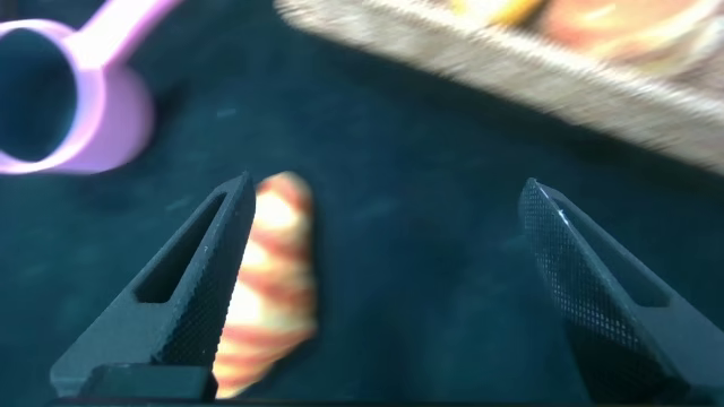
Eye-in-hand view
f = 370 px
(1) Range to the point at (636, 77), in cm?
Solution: 17.3 centimeters
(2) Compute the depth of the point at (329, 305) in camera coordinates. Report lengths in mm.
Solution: 254 millimeters
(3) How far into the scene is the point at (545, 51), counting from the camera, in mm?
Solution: 173 millimeters
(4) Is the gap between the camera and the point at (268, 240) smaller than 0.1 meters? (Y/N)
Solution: N
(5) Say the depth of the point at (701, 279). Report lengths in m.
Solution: 0.228 meters
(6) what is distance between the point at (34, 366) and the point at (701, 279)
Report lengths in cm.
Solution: 47.2 centimeters
